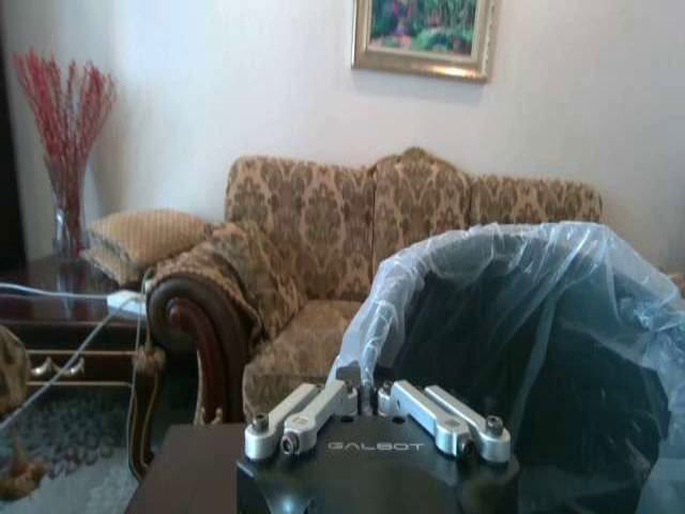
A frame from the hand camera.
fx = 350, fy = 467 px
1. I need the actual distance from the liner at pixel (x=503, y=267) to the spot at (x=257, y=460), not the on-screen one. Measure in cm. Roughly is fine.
About 20 cm, straight-line.
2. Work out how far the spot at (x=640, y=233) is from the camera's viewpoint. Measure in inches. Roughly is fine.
93 in or so.
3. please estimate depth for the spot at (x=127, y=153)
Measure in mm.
That's 1970 mm.
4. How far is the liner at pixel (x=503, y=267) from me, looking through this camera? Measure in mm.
Somewhere near 253 mm.
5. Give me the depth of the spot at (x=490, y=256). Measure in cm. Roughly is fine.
25 cm from the camera.
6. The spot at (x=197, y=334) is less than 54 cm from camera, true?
nope
